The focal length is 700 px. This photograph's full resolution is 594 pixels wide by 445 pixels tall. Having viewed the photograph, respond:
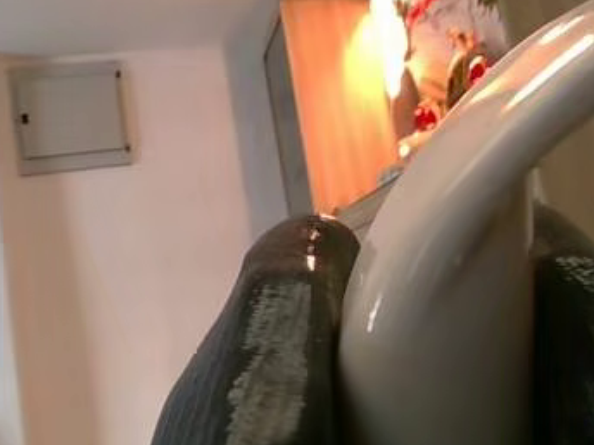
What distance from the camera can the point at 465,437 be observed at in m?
0.06

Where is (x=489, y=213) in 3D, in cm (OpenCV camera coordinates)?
(1.8, -0.1, 6.3)

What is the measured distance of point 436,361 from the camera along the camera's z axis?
0.208 ft

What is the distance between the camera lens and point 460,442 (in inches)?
2.53

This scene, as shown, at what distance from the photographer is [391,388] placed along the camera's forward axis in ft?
0.21

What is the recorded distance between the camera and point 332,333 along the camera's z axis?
6.9 centimetres

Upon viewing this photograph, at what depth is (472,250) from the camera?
2.49 inches

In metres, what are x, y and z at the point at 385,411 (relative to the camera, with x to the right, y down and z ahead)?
(0.008, 0.018, 0.065)

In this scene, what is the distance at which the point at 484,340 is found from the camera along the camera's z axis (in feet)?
0.21

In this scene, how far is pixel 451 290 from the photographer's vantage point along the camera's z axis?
2.47 inches

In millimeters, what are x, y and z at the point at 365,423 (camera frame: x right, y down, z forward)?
(6, 19, 66)

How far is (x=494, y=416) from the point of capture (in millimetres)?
64
